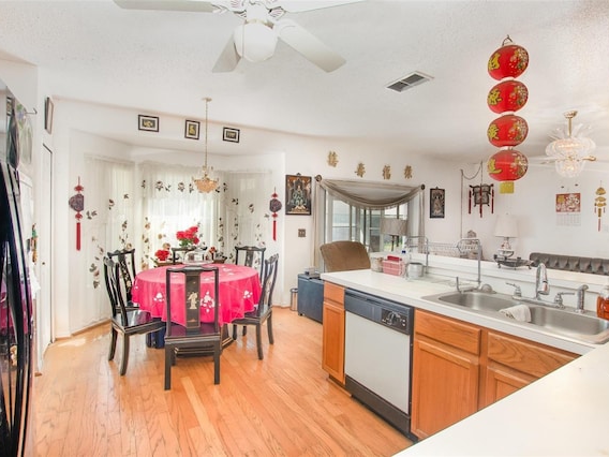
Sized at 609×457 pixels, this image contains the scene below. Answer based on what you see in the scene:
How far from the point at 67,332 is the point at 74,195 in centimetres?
151

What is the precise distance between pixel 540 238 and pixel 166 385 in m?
6.42

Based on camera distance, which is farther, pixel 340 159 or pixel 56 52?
pixel 340 159

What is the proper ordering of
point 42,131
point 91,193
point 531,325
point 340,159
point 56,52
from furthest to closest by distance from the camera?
point 340,159 → point 91,193 → point 42,131 → point 56,52 → point 531,325

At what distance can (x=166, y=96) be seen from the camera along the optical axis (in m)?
3.30

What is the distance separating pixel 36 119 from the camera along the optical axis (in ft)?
8.91

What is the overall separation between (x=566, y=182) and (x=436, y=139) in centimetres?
251

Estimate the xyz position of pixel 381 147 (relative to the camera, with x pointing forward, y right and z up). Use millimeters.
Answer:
(5682, 1350, 1430)

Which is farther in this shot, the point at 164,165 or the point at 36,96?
the point at 164,165

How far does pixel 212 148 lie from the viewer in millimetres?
4552

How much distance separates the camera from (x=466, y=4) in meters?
1.87

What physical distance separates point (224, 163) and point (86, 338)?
2945 millimetres

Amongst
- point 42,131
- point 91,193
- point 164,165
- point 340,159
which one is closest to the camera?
point 42,131

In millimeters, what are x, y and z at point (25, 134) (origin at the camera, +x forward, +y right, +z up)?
(2191, -1948, 654)

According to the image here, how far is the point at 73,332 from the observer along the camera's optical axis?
11.7ft

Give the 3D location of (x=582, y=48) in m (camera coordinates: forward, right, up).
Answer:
(2.32, 1.98, 1.28)

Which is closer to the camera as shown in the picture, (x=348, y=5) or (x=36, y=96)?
(x=348, y=5)

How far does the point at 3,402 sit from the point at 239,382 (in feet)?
6.53

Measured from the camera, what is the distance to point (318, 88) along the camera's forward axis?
308cm

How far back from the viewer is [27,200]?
89.3 inches

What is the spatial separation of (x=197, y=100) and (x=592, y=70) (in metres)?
3.56

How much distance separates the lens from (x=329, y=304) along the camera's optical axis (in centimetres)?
261

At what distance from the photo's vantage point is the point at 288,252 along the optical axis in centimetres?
487
